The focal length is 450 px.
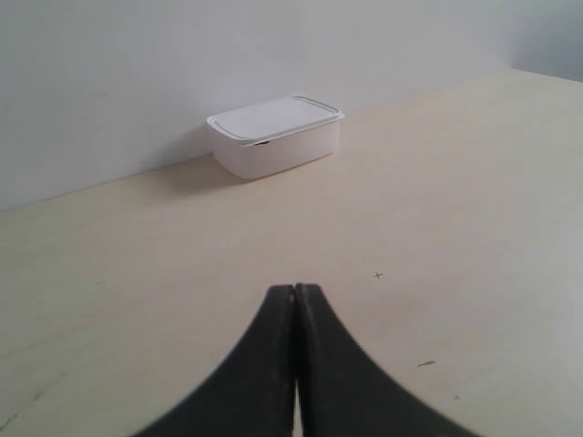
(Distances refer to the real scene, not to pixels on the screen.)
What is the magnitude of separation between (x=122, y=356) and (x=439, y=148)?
0.514 meters

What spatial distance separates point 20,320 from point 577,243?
541 mm

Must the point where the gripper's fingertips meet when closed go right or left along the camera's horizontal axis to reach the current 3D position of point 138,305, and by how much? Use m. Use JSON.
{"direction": "left", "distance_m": 0.142}

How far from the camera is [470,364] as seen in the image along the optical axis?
0.338 m

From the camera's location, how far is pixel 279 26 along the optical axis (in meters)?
0.679

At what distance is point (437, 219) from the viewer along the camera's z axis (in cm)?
50.9

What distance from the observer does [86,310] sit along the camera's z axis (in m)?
0.419

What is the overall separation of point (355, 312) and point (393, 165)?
0.982 ft

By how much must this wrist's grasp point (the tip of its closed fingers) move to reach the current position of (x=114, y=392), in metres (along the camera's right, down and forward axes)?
(-0.133, 0.113, 0.218)

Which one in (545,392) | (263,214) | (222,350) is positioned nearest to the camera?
(545,392)

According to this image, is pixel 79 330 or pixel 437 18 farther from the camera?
pixel 437 18

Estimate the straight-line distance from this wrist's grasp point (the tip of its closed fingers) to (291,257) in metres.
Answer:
0.348

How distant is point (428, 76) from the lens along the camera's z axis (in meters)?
0.886

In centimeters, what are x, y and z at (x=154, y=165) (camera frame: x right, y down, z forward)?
(-20.4, -5.0, 67.5)

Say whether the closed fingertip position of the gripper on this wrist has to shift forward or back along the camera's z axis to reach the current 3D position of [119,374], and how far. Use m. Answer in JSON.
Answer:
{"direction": "forward", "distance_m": 0.233}

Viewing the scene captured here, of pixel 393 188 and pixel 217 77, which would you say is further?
pixel 217 77

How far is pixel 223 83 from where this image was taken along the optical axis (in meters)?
0.674

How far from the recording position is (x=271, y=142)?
605mm

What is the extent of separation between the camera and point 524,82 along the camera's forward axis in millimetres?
922

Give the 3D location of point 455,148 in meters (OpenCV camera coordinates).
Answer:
(0.246, -0.074, 0.671)

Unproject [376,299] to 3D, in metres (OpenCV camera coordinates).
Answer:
(0.078, 0.091, 0.404)

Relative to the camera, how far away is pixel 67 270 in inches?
18.67

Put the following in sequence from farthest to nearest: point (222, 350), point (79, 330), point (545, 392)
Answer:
1. point (79, 330)
2. point (222, 350)
3. point (545, 392)

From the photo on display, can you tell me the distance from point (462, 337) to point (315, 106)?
0.427 metres

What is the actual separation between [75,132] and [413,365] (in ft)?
1.656

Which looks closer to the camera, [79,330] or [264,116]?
[79,330]

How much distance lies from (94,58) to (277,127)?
24.8 cm
